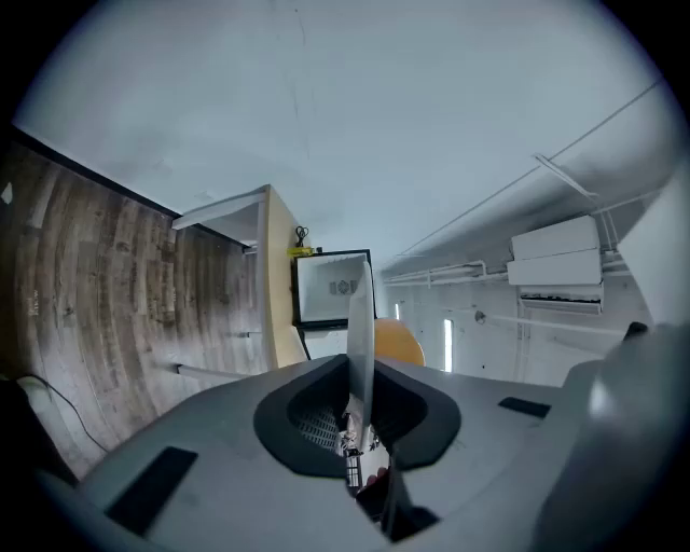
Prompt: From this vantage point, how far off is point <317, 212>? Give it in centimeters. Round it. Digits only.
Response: 104

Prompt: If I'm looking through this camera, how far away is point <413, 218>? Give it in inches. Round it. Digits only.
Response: 48

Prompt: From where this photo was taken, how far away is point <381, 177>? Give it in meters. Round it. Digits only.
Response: 0.70

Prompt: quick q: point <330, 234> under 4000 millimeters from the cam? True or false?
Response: True.

